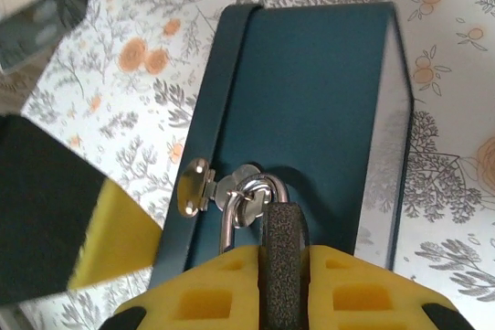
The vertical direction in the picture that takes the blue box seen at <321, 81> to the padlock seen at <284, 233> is down.
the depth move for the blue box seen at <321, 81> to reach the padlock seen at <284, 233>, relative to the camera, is closer
